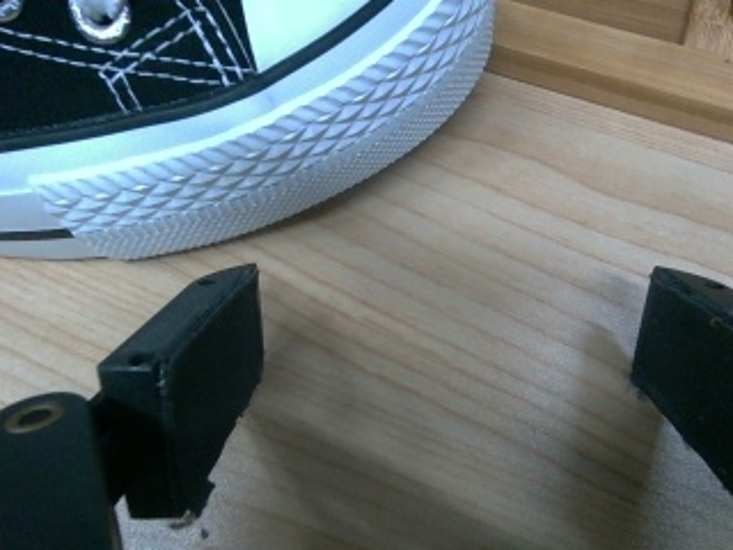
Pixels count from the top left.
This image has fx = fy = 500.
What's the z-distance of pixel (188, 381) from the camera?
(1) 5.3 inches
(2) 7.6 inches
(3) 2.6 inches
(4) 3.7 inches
3

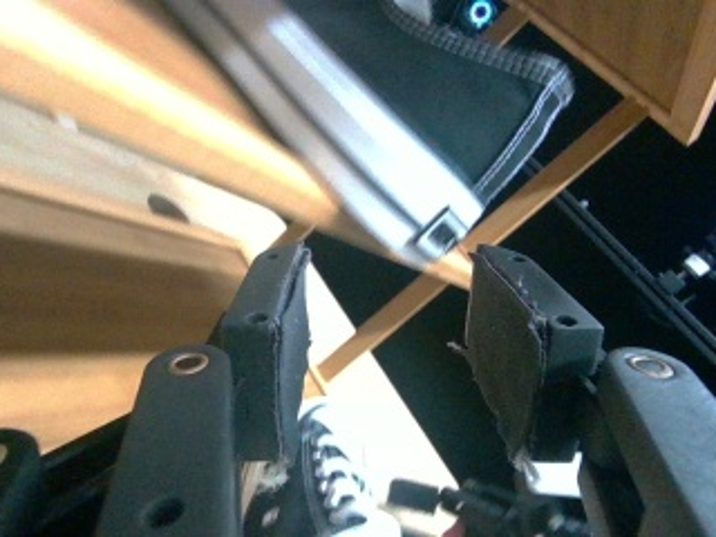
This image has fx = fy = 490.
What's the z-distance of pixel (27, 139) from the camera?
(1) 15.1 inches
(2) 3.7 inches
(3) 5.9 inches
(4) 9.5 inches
1

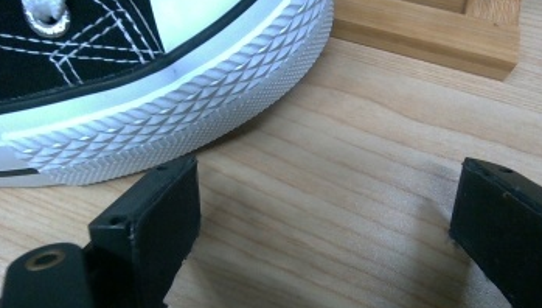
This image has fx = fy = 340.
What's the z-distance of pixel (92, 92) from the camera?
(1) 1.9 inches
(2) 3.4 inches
2

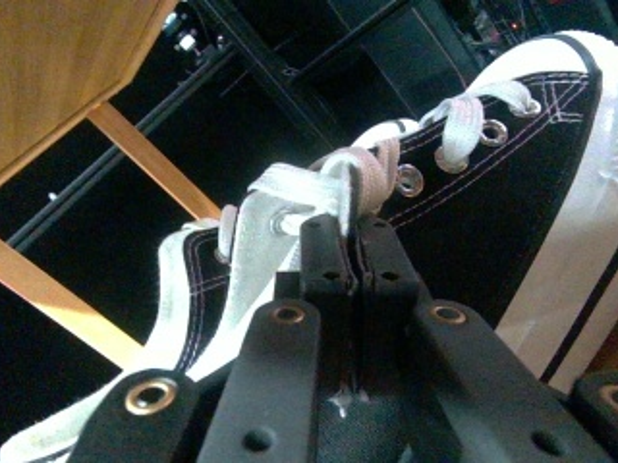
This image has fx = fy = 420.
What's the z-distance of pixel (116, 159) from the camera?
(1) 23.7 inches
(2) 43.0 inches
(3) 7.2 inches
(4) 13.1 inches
2

